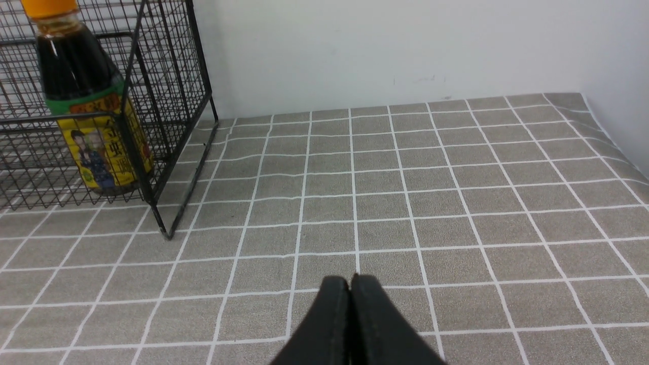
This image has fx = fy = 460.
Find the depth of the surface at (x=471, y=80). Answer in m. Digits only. 0.570
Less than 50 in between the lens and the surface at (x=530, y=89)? Yes
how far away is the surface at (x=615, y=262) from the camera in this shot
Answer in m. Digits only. 0.341
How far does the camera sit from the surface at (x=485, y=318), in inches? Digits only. 12.1
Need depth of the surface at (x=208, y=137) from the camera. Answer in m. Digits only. 0.548
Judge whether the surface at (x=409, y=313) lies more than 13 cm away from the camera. Yes
